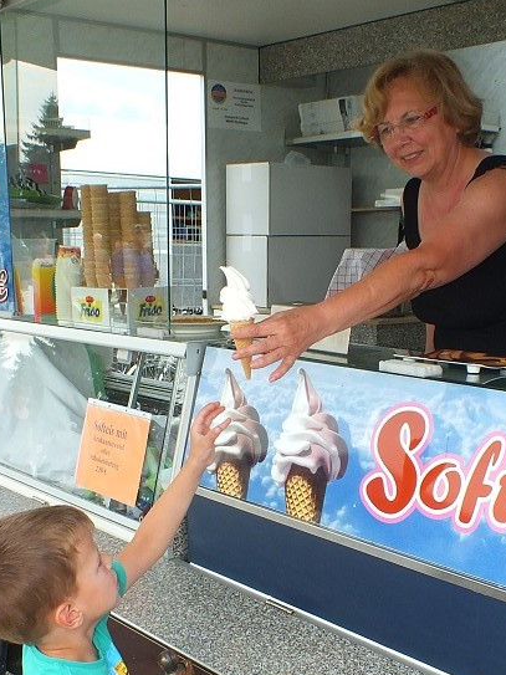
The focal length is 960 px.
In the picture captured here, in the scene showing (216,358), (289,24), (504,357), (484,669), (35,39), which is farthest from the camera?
(289,24)

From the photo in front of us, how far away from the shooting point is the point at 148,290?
10.8 feet

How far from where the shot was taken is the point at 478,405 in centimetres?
197

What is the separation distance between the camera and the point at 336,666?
79.1 inches

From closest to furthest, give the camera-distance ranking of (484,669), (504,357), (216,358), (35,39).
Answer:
(484,669), (504,357), (216,358), (35,39)

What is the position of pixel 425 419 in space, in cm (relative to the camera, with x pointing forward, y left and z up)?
(206, -37, -18)

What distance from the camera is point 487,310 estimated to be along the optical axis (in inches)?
94.7

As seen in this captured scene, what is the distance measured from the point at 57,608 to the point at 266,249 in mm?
5507

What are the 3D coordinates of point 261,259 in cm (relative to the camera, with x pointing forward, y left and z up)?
(699, -7, 55)

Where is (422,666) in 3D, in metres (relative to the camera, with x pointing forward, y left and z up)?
(1.98, -0.36, -0.70)

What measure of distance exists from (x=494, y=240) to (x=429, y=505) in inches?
25.5

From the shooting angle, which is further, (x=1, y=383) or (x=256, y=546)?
(x=1, y=383)

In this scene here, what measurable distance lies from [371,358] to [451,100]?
0.64m

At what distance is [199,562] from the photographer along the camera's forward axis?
8.70ft

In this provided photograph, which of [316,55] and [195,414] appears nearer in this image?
[195,414]

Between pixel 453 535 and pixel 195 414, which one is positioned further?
pixel 195 414

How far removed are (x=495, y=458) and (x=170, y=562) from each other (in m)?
1.15

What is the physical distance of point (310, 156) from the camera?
25.0 feet

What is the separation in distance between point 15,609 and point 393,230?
5976mm

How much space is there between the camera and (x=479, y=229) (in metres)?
2.18

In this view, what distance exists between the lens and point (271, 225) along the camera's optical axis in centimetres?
694

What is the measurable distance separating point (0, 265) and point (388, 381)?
8.03ft

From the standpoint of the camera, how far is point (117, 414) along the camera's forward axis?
3.14 metres
